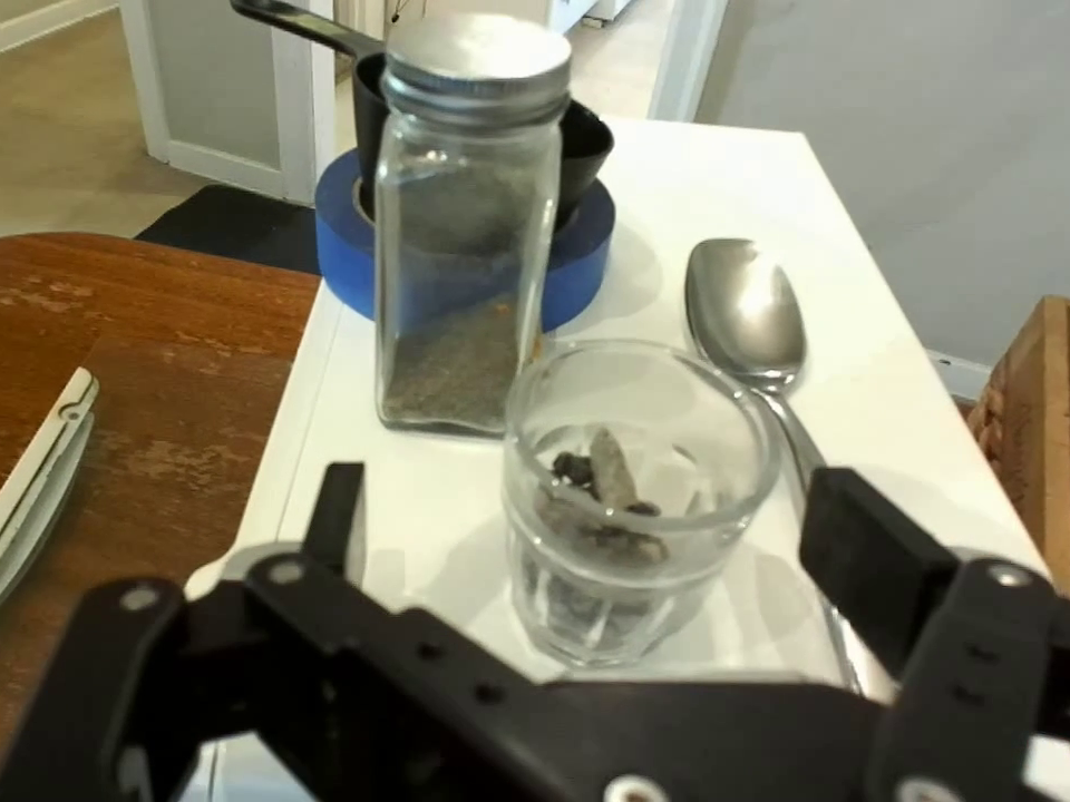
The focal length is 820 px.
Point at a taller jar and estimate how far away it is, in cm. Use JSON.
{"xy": [479, 65], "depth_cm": 17.5}
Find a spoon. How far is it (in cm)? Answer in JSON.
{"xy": [741, 304], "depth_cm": 26.4}
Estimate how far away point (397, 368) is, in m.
0.225
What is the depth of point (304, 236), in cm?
216.5
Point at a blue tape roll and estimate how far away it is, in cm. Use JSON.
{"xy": [346, 230], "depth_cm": 27.7}
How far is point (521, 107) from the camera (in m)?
0.175
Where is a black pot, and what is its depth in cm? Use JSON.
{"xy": [587, 140], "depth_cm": 26.8}
